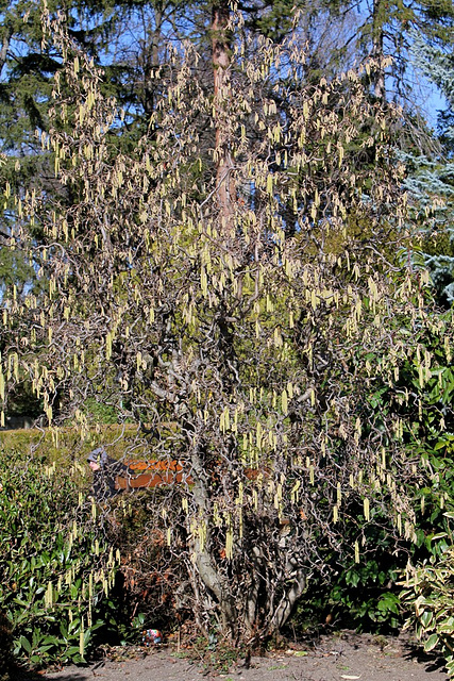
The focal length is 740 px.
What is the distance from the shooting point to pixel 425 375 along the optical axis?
419cm

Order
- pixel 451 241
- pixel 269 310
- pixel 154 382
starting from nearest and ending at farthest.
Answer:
pixel 269 310 < pixel 154 382 < pixel 451 241

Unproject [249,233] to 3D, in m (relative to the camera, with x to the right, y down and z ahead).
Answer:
(0.13, -0.63, 4.34)

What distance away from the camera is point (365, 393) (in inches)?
186

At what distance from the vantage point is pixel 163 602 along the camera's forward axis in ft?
16.6

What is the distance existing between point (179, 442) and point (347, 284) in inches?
56.7

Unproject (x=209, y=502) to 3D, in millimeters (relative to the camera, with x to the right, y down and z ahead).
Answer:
(-101, 965, 4398)

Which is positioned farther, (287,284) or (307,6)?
(307,6)

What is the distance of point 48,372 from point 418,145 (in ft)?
32.5

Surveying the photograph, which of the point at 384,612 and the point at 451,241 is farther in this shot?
the point at 451,241

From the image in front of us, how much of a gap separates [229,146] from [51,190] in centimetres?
947

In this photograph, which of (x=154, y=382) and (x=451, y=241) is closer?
(x=154, y=382)

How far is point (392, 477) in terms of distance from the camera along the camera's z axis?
14.3 feet

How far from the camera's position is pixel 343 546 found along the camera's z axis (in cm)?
528

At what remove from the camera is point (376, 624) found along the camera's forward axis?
17.1ft

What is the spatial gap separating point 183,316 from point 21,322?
3.16 feet

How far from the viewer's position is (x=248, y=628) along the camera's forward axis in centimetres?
474

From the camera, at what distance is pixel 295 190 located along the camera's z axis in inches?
170

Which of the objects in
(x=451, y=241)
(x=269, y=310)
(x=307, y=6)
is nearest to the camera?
(x=269, y=310)

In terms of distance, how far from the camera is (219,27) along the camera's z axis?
12312 millimetres

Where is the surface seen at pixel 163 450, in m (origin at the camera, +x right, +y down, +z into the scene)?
(-0.39, 0.67, 4.52)

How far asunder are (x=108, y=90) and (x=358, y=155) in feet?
18.7

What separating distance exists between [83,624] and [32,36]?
490 inches
